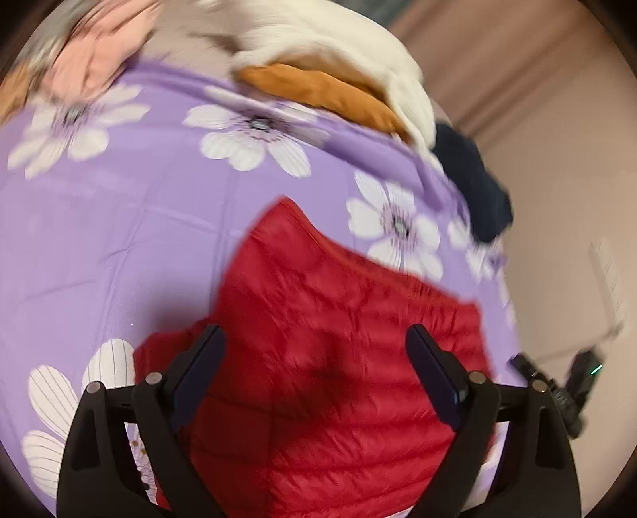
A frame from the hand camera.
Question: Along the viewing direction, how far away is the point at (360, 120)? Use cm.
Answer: 38.5

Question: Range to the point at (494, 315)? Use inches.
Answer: 20.0

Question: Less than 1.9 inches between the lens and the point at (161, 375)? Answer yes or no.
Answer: no

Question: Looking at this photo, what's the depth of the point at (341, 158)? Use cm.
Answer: 41.7

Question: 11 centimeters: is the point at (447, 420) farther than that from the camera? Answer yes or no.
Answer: no

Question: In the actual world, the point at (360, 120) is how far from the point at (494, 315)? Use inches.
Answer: 22.0

